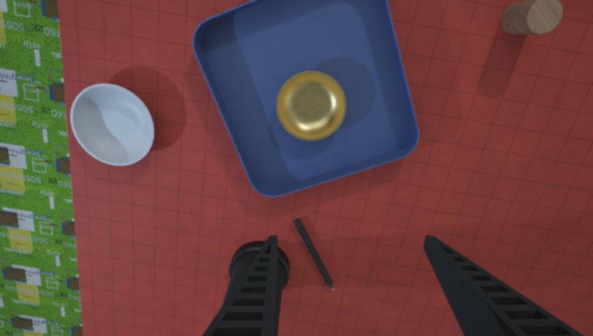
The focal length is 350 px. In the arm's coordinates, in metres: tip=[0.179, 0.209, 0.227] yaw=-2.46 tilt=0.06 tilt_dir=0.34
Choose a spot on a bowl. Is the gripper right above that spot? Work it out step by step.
Bowl: pixel (311, 105)
Spot straight below the gripper: (324, 108)
Gap right in the picture ≈ -0.017 m
Gap up in the picture ≈ 0.002 m
Picture right, in the arm's axes = (cos(yaw), sin(yaw)) = (cos(-2.46), sin(-2.46)) = (-0.777, -0.630)
Picture up, in the arm's axes = (-sin(yaw), cos(yaw)) = (0.630, -0.777)
Move = gap right * picture right + gap up * picture up = -0.017 * (-0.777, -0.630) + 0.002 * (0.630, -0.777) = (0.014, 0.009) m
New position = tip + move = (0.179, 0.209) + (0.014, 0.009) = (0.193, 0.218) m
Length of the move = sqrt(0.014^2 + 0.009^2) = 0.017 m
Lined up (within 0.02 m)? 0.017 < 0.02, so yes
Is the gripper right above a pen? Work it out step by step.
Pen: pixel (313, 251)
Spot straight below the gripper: (324, 108)
Gap right in the picture ≈ -0.007 m
Gap up in the picture ≈ -0.210 m
Picture right, in the arm's axes = (cos(yaw), sin(yaw)) = (cos(-2.46), sin(-2.46)) = (-0.777, -0.630)
Picture up, in the arm's axes = (-sin(yaw), cos(yaw)) = (0.630, -0.777)
Move = gap right * picture right + gap up * picture up = -0.007 * (-0.777, -0.630) + (-0.210) * (0.630, -0.777) = (-0.127, 0.168) m
New position = tip + move = (0.179, 0.209) + (-0.127, 0.168) = (0.052, 0.377) m
Length of the move = sqrt((-0.127)^2 + 0.168^2) = 0.211 m
Lined up (within 0.02 m)? 0.211 >= 0.02, so no
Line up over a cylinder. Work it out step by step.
Cylinder: pixel (532, 17)
Spot straight below the gripper: (324, 108)
Gap right in the picture ≈ 0.203 m
Gap up in the picture ≈ 0.106 m
Picture right, in the arm's axes = (cos(yaw), sin(yaw)) = (cos(-2.46), sin(-2.46)) = (-0.777, -0.630)
Picture up, in the arm's axes = (-sin(yaw), cos(yaw)) = (0.630, -0.777)
Move = gap right * picture right + gap up * picture up = 0.203 * (-0.777, -0.630) + 0.106 * (0.630, -0.777) = (-0.091, -0.210) m
New position = tip + move = (0.179, 0.209) + (-0.091, -0.210) = (0.088, -0.001) m
Length of the move = sqrt((-0.091)^2 + (-0.210)^2) = 0.229 m
Already lined up (within 0.02 m)? 0.229 >= 0.02, so no
